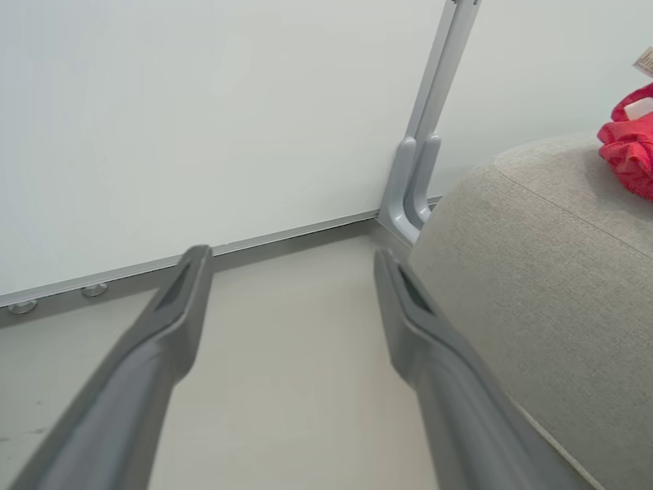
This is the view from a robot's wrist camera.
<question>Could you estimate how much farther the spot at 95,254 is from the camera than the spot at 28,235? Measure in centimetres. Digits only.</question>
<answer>7.1</answer>
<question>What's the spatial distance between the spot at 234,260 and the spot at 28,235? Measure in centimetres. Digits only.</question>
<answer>35.3</answer>
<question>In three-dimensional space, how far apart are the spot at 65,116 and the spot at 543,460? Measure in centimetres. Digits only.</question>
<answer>50.5</answer>
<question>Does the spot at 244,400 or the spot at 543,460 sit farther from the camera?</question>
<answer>spot at 244,400</answer>
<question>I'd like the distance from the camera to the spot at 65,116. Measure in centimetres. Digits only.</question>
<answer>41.2</answer>
